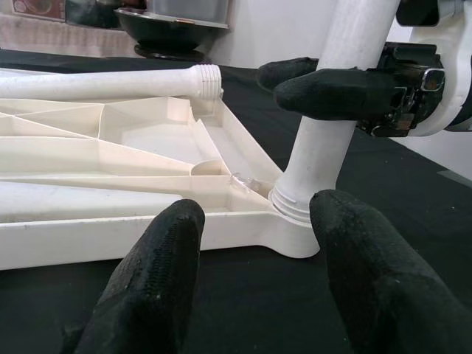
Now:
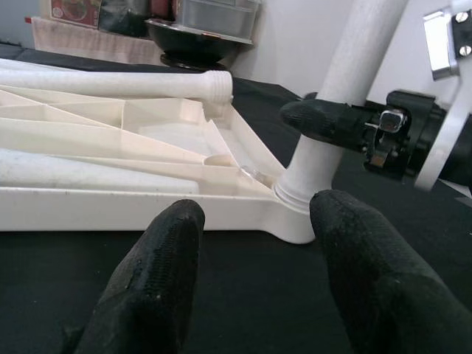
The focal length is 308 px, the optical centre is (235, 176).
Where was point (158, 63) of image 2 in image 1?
[133, 54]
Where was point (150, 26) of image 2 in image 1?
[121, 16]
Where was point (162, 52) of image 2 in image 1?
[136, 43]
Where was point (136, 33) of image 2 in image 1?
[107, 24]
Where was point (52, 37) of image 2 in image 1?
[17, 34]
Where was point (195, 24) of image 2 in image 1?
[167, 11]
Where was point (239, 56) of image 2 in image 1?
[216, 42]
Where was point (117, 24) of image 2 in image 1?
[86, 16]
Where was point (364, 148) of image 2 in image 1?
moved
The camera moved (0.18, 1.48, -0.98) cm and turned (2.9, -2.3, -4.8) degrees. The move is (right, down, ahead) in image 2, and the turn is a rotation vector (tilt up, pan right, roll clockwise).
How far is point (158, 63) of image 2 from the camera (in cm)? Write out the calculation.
Match in image 1: (133, 54)
Lens distortion: small
Corrected for the turn = (133, 54) rotated by (-2.9, 2.3, 4.8) degrees = (158, 66)
Disparity in y = 66 − 63 = 3 px, too small to triangulate
Depth ≈ 120.0 cm
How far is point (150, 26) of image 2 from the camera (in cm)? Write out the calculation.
Match in image 1: (121, 16)
Lens distortion: small
Corrected for the turn = (121, 16) rotated by (-2.9, 2.3, 4.8) degrees = (150, 29)
Disparity in y = 29 − 26 = 3 px, too small to triangulate
Depth ≈ 100.3 cm
